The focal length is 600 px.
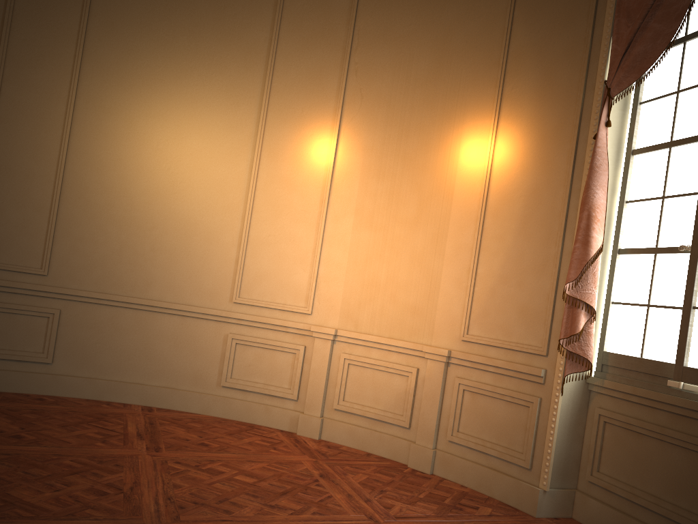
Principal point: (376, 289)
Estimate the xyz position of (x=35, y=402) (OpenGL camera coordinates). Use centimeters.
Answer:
(-263, -87, -464)

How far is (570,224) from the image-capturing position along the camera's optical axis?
377 centimetres

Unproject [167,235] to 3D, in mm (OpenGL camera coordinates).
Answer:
(-1783, 461, -5141)

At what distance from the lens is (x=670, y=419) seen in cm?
324

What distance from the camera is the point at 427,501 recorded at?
3653 millimetres

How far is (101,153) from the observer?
5.05 m

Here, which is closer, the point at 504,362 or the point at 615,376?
the point at 615,376

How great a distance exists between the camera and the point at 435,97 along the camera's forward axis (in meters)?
4.64

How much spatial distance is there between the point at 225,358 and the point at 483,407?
7.31 ft

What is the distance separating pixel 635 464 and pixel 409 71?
327 centimetres

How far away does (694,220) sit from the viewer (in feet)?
10.8

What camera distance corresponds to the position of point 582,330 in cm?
359

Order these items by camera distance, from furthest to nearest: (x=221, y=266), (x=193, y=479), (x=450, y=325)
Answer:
1. (x=221, y=266)
2. (x=450, y=325)
3. (x=193, y=479)

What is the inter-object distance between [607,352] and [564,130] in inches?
56.5

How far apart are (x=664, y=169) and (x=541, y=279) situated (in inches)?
37.7

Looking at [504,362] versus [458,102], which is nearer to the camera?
[504,362]

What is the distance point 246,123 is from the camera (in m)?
5.16

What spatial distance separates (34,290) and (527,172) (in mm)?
3962

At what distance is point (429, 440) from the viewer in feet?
14.2

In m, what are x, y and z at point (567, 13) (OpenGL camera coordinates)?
(1.26, 1.83, -3.99)

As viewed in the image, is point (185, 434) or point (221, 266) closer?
point (185, 434)

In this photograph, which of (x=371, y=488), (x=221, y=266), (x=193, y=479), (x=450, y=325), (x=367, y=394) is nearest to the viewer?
(x=193, y=479)

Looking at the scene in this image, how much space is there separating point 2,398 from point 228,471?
2220mm
